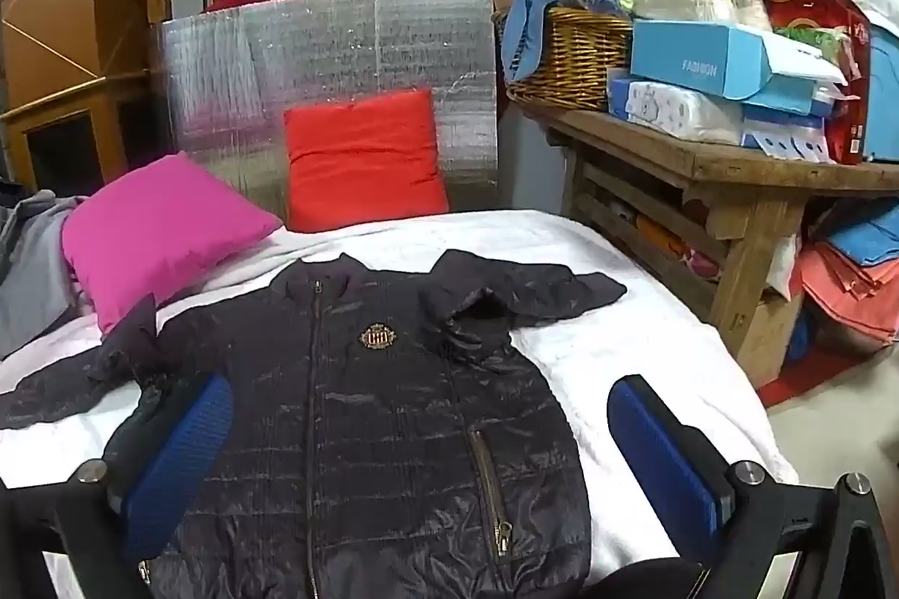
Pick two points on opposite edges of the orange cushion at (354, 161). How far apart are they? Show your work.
True size ≈ 37.4 cm
Edge pixels: (290, 171), (436, 150)
Apparent size = sqrt((436 - 290)^2 + (171 - 150)^2) = 148 px
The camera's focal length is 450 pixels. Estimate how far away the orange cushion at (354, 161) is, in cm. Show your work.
Depth = focal length * true size / apparent size = 450 * 37.4 / 148 = 113.7 cm
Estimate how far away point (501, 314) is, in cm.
53.6
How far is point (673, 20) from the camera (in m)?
0.63
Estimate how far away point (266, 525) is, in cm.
32.3
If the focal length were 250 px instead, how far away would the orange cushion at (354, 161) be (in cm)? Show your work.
Depth = focal length * true size / apparent size = 250 * 37.4 / 148 = 63.2 cm
